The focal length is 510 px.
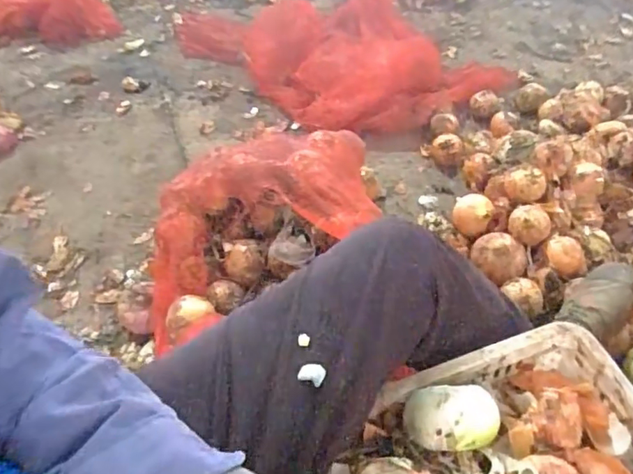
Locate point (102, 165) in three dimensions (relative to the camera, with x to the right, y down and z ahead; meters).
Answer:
(-0.539, -0.186, 1.341)

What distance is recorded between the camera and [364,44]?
135.8cm

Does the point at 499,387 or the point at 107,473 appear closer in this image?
the point at 107,473

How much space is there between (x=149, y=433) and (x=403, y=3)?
1694mm

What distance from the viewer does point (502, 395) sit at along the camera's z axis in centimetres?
64.7

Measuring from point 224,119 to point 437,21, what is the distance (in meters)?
0.882

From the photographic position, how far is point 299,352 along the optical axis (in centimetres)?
50.6

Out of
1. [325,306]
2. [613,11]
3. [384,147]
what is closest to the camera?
[325,306]

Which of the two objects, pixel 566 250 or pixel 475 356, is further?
pixel 566 250

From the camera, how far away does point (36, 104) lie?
152.9 centimetres

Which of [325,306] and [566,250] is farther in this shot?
[566,250]

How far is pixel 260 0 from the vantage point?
186.4 centimetres

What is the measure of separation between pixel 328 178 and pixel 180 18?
1.165 m

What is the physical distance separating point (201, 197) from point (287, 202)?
20.0cm

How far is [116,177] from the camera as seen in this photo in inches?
51.40

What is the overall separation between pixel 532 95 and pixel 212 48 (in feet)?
3.358

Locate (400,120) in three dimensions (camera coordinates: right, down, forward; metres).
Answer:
(0.223, -0.309, 1.310)

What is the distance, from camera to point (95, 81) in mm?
1586

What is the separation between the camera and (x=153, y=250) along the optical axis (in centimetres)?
115.5

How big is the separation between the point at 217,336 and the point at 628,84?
1436mm

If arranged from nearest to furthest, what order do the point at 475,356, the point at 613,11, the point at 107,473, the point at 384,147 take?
the point at 107,473 < the point at 475,356 < the point at 384,147 < the point at 613,11

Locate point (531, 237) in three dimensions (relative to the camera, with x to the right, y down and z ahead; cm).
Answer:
(42.4, -0.1, 97.4)

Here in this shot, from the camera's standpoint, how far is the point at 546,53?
1511 millimetres
